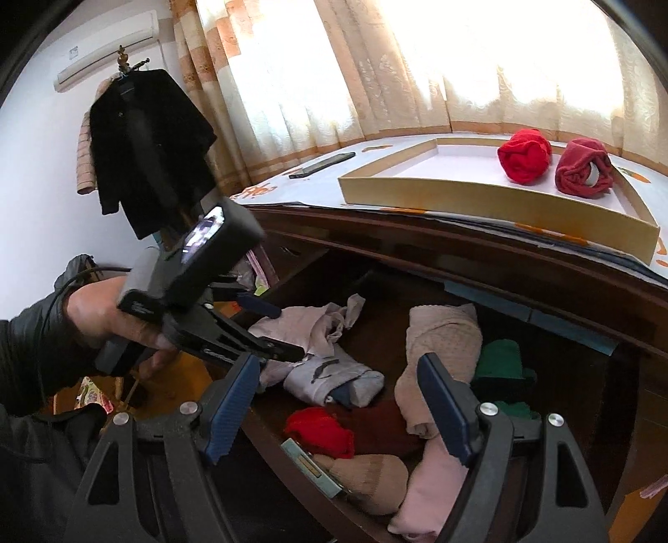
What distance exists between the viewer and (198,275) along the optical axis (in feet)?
0.481

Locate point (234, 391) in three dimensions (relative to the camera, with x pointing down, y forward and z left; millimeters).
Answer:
(39, 83, 38)

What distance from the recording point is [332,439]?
0.173m

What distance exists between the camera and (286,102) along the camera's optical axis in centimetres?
81.2

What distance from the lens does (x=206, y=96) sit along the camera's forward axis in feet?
3.573

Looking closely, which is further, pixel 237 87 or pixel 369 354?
pixel 237 87

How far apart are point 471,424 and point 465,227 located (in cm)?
13.8

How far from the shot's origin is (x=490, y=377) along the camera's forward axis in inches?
6.66

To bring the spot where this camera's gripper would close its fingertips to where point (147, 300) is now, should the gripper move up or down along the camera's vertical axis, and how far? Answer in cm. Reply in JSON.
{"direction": "up", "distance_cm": 2.8}

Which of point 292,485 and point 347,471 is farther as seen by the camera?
point 347,471

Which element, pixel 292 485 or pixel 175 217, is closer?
pixel 292 485

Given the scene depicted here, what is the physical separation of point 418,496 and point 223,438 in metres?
0.149

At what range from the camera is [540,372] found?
0.624ft

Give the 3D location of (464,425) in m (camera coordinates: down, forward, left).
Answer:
(0.043, 0.064, -0.039)

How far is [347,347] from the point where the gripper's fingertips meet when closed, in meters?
0.178

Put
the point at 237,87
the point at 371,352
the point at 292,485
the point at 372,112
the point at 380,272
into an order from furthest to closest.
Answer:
the point at 237,87, the point at 372,112, the point at 380,272, the point at 371,352, the point at 292,485

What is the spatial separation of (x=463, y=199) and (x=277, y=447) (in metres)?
0.210

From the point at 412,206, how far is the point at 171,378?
4.771ft

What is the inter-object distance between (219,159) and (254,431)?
165.3 centimetres

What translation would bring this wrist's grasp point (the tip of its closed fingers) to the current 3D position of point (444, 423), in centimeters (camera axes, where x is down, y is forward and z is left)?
(1.3, -5.2, -3.7)

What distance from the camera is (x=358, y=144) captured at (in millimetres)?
741

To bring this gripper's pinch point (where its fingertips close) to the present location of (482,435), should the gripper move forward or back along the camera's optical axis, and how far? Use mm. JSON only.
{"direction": "back", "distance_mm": 69}

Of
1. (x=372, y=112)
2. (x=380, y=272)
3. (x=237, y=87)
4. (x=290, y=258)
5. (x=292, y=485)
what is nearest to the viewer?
(x=292, y=485)

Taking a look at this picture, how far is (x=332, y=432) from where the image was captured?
17.8 centimetres

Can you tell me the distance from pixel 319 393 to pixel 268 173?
51.02 inches

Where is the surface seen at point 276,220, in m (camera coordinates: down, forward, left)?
(-0.099, 0.366, 0.092)

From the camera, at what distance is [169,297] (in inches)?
5.65
